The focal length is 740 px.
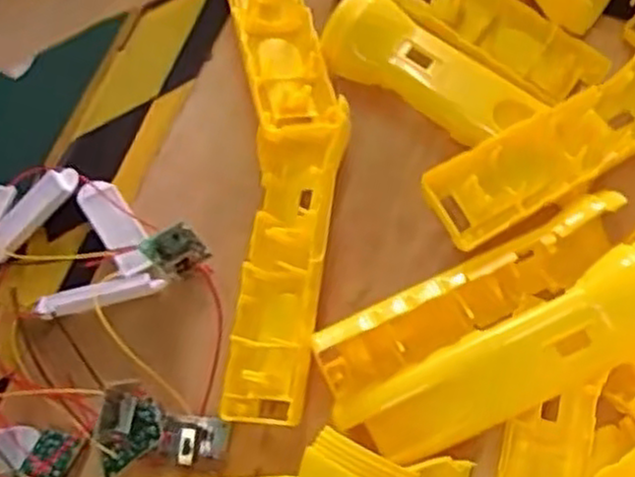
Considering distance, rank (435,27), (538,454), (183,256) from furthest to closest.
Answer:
(435,27), (183,256), (538,454)

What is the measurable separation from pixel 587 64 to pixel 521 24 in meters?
0.044

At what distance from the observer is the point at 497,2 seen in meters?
0.412

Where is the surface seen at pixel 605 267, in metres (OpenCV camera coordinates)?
(0.129, 0.013, 0.318)

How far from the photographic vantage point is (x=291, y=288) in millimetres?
369

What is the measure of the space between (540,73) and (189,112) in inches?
7.73

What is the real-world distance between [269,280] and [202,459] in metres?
0.090

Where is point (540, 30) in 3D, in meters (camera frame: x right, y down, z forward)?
(0.126, -0.117, 0.406)

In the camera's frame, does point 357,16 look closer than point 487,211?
No

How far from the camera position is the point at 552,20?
40.8 cm

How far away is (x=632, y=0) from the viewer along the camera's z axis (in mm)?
411

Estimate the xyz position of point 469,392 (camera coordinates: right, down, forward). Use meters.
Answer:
(0.067, 0.068, 0.320)

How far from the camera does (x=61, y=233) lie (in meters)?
0.398

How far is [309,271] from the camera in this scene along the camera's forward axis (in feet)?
1.161

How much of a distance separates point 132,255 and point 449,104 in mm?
180

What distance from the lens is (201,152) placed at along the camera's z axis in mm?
413

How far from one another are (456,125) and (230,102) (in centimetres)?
12.7

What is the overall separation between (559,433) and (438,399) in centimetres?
6.3

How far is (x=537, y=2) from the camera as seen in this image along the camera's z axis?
1.339 ft

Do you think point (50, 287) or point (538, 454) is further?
point (50, 287)

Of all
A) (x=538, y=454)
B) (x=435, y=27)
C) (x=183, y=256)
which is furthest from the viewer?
(x=435, y=27)

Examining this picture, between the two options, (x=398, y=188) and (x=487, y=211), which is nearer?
(x=487, y=211)

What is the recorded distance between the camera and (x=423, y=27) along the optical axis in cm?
40.6
